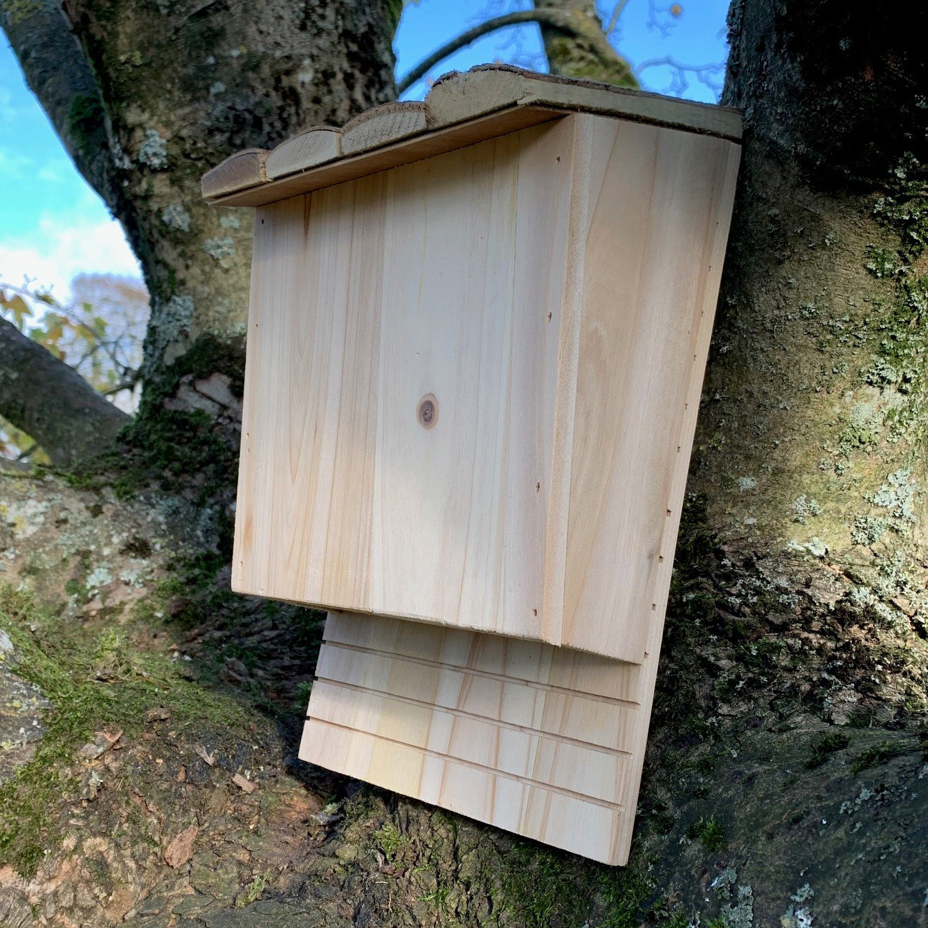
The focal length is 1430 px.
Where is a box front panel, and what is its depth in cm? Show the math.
Location: (407, 389)
Edge pixels: (370, 608), (456, 151)
Size in the image = √((456 - 370)² + (608 - 151)²) = 465 px
Actual size ≈ 22.1 cm
Distance = focal length · actual size / size in the image = 1430 · 22.1 / 465 = 68.0 cm
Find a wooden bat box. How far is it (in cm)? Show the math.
Location: (481, 429)
Edge pixels: (470, 813), (498, 67)
Size in the image = √((498 - 470)² + (813 - 67)²) = 747 px
Actual size ≈ 34.9 cm
Distance = focal length · actual size / size in the image = 1430 · 34.9 / 747 = 66.8 cm
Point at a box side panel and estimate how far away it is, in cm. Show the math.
Location: (640, 369)
Edge pixels: (607, 652), (666, 132)
Size in the image = √((666 - 607)² + (652 - 132)²) = 523 px
Actual size ≈ 23.9 cm
Distance = focal length · actual size / size in the image = 1430 · 23.9 / 523 = 65.3 cm
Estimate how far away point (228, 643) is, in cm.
91.3
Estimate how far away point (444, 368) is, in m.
0.666
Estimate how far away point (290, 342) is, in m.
0.752
